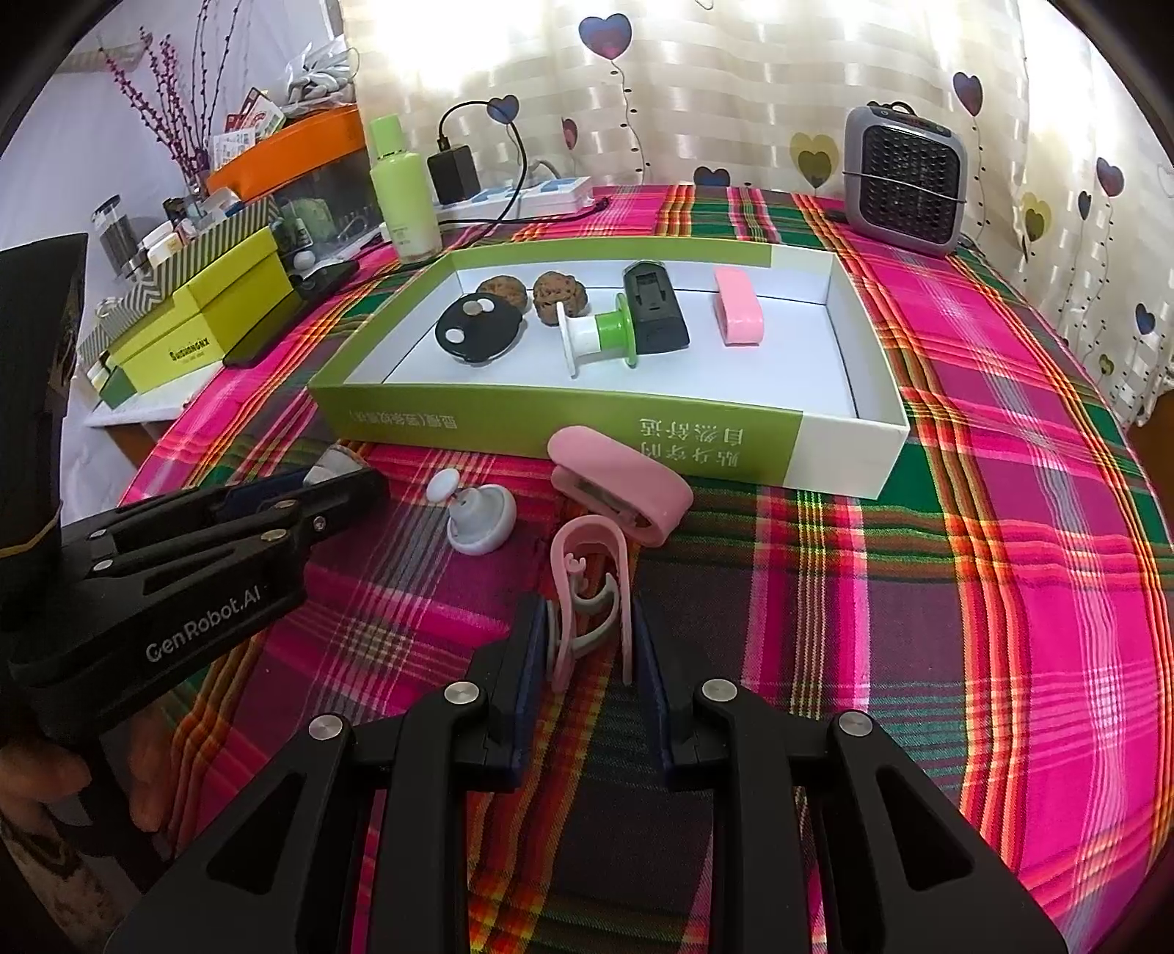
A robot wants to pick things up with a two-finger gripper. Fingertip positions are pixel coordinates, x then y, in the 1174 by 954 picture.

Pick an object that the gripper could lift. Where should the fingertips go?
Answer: [[696, 321], [773, 321]]

